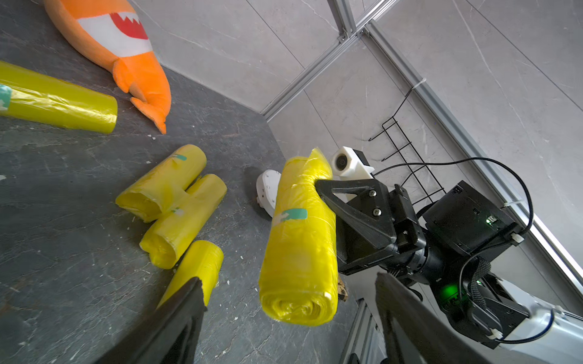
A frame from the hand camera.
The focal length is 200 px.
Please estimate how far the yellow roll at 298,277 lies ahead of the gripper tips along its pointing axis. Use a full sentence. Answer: Projected onto the approach axis, the distance from the fingertips to the yellow roll at 298,277 comes to 2.1 centimeters.
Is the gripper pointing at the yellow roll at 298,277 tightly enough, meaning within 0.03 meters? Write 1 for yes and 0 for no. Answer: 1
